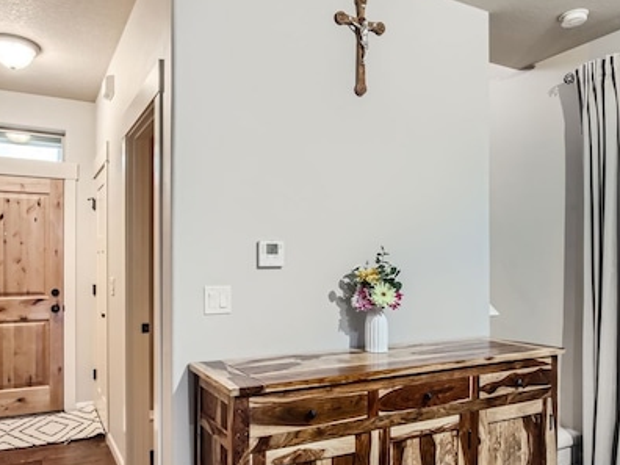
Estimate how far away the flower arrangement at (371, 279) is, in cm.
220.3
